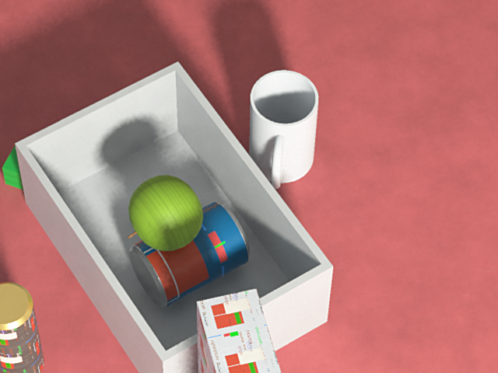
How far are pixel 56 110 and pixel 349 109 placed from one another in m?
0.336

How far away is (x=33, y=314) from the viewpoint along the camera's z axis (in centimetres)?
170.5

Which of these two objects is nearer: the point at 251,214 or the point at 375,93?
the point at 251,214

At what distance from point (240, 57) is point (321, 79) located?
0.324 ft

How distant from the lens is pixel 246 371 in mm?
1563

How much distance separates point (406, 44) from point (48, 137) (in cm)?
46.5

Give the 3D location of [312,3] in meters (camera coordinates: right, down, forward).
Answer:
(0.076, -0.219, 2.067)

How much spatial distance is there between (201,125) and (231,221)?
124 millimetres

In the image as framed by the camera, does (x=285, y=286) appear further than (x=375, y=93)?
No

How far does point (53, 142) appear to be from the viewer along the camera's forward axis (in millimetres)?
1836

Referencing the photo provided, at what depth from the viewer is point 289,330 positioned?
1802 millimetres

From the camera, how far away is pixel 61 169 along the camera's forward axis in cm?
188.5

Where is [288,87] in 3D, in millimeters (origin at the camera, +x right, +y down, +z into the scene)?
(43, -109, 1896)

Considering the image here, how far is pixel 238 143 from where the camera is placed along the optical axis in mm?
1816

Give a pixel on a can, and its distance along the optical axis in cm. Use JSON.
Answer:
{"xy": [192, 259], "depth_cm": 179.9}

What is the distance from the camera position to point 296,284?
172.8cm

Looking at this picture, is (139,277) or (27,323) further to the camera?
(139,277)

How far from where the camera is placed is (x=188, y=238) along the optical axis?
176.0 cm
